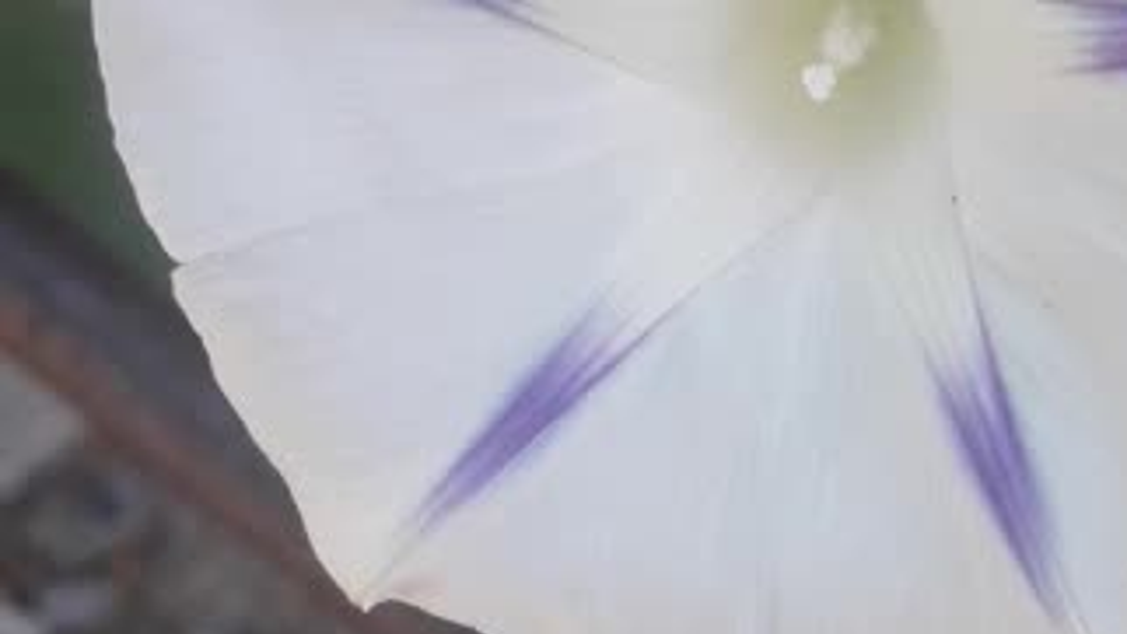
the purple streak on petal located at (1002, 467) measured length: 14 millimetres
